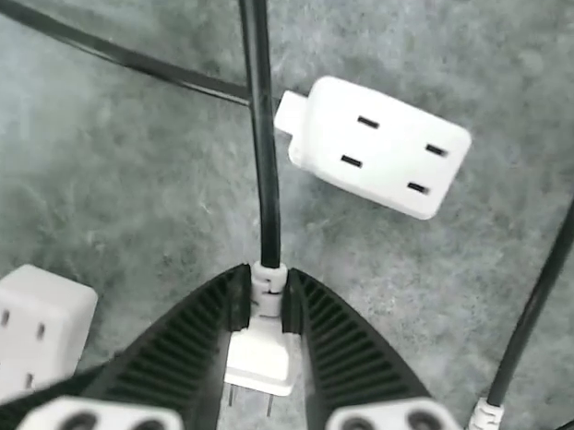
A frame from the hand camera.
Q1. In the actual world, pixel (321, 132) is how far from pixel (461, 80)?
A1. 0.054 m

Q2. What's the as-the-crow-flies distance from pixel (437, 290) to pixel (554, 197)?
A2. 0.054 m

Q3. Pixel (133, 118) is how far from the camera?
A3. 0.150 m

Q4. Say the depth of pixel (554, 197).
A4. 0.155 m

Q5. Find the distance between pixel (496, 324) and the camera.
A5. 0.168 m

